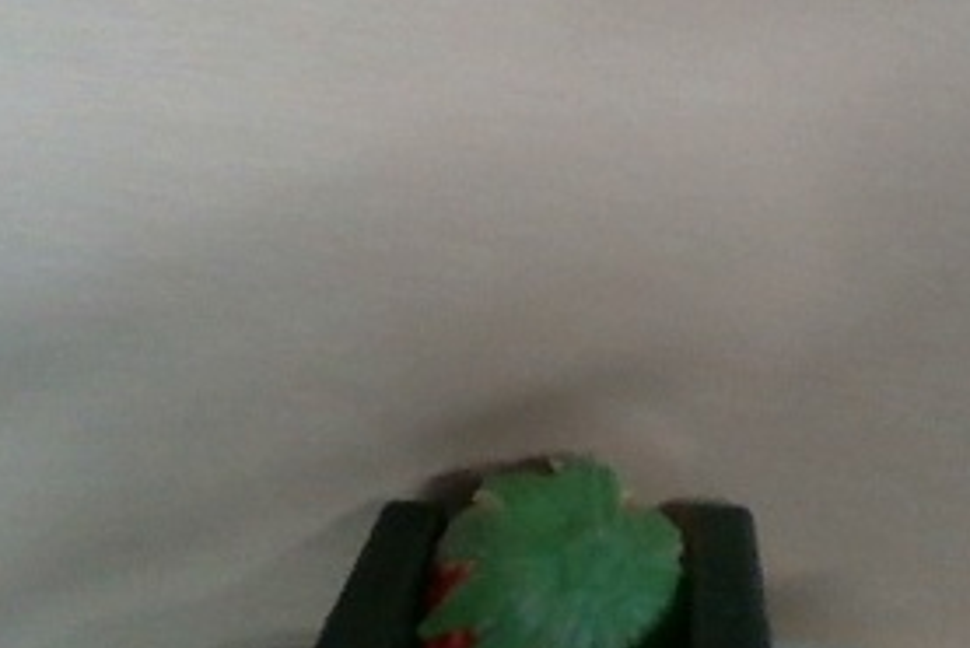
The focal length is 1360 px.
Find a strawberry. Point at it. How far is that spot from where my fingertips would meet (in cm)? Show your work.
Where the fingertips would meet: at (563, 637), depth ~ 16.4 cm
Strawberry: at (548, 642), depth ~ 13.0 cm
Forward = object depth - fingertip depth = 13.0 - 16.4 = -3.4 cm
Right of the fingertips ~ 0.1 cm
Down from the fingertips ~ -1.2 cm
Straight-line distance = sqrt(forward**2 + right**2 + down**2) = sqrt((-3.4)**2 + 0.1**2 + (-1.2)**2) = 3.6 cm
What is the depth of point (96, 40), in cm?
15.1
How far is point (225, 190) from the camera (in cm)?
15.3
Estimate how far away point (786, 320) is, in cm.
15.4
